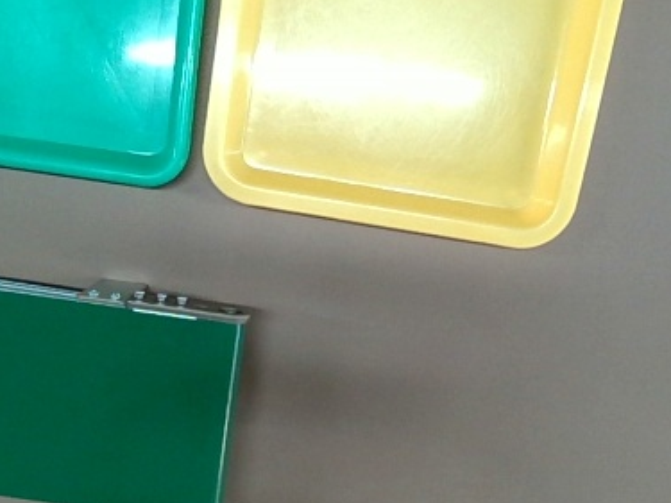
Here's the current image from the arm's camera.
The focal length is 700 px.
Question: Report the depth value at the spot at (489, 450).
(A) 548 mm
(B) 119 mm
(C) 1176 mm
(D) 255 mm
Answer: A

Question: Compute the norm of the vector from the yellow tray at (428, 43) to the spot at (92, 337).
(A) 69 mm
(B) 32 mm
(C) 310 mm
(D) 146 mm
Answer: C

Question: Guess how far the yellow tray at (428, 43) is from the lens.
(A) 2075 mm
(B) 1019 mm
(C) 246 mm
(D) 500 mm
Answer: D

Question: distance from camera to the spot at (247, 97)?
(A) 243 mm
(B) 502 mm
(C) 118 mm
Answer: B

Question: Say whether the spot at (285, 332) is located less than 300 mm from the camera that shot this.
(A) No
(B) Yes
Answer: A

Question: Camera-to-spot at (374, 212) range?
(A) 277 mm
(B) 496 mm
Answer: B

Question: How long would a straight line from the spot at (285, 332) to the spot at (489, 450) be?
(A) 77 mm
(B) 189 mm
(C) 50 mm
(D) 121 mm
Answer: B

